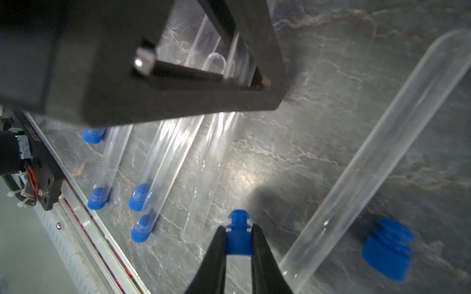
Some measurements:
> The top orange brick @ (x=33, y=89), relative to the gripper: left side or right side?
I don't see a top orange brick.
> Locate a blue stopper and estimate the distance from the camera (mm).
(x=238, y=241), 83 millimeters
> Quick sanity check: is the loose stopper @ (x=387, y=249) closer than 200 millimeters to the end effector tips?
yes
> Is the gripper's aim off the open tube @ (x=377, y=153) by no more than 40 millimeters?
no
